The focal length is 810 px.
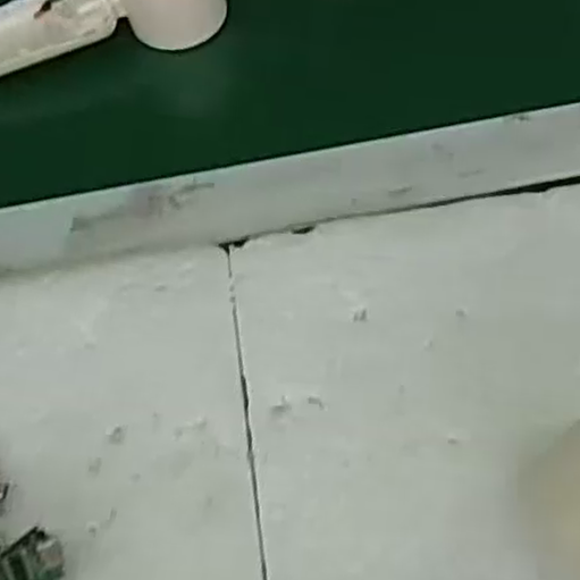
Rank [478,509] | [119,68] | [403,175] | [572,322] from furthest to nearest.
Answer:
[119,68] → [403,175] → [572,322] → [478,509]

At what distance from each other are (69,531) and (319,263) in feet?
0.46

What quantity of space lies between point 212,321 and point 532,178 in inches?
6.35

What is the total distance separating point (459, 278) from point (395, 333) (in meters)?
0.04

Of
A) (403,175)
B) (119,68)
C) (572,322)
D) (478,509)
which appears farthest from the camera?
(119,68)

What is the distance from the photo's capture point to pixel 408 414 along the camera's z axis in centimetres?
31.9

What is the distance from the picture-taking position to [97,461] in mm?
321

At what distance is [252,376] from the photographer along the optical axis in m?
0.33

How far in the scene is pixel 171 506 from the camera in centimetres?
31.3

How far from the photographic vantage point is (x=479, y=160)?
379mm

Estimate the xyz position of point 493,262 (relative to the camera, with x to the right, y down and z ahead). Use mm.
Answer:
(88, -12, 345)

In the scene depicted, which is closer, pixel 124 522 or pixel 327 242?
pixel 124 522

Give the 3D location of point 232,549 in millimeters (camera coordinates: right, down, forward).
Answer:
(-20, 92, 306)

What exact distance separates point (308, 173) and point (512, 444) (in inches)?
6.31

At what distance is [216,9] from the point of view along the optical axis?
425 millimetres

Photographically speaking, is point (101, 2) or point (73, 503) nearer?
point (73, 503)

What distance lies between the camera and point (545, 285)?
33.6 centimetres

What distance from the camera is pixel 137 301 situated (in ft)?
1.14

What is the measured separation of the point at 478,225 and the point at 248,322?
0.361 feet

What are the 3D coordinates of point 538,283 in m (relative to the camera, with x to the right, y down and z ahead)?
(0.105, -0.003, 0.337)

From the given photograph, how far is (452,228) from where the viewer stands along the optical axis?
355 millimetres

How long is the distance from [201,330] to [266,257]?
4.4cm

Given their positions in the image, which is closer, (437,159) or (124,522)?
(124,522)
